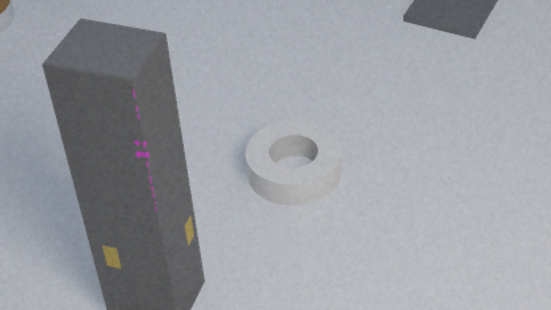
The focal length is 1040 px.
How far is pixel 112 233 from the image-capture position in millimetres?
559

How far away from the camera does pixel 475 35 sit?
78.8cm

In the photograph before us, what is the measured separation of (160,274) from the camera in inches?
22.43

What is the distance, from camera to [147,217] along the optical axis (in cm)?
54.0

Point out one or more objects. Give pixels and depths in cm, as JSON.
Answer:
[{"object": "tile", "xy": [451, 7], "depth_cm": 81.4}, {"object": "box", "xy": [128, 168], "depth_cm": 51.9}]

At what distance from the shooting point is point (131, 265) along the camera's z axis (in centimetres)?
57.2

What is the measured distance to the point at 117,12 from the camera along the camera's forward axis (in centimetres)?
83.8
